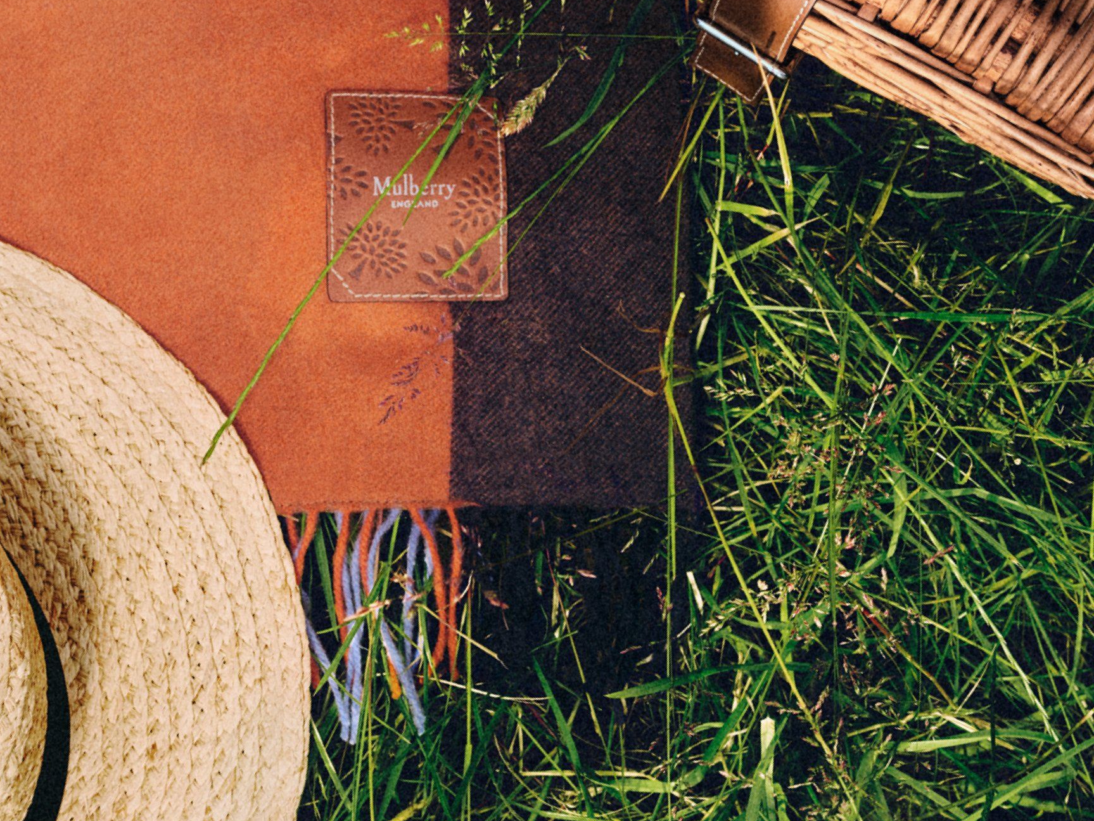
Let me know the depth of the blanket fringe at [376, 611].
A) 1.896 m
B) 0.901 m
C) 0.621 m
D) 1.307 m
Answer: C
Can you tell how far point [403, 67] is from the camera?
A) 1.266 m
B) 0.293 m
C) 0.609 m
Answer: C
Say the depth of the leather logo patch at [413, 198].
A) 0.352 m
B) 0.605 m
Answer: B
What depth does the camera see point [660, 281] at?
A) 0.294 m
B) 0.625 m
C) 1.332 m
D) 2.836 m
Answer: B
How far away does point [702, 162] sit from the point where this was shot?
A) 0.062 m
B) 0.292 m
C) 0.135 m
D) 0.634 m
Answer: D
